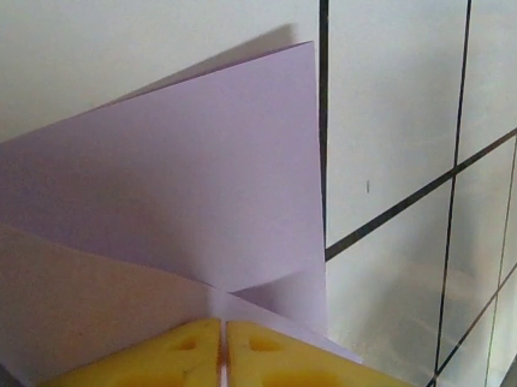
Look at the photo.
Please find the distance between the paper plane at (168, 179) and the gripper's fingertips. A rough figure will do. It's 35 mm.
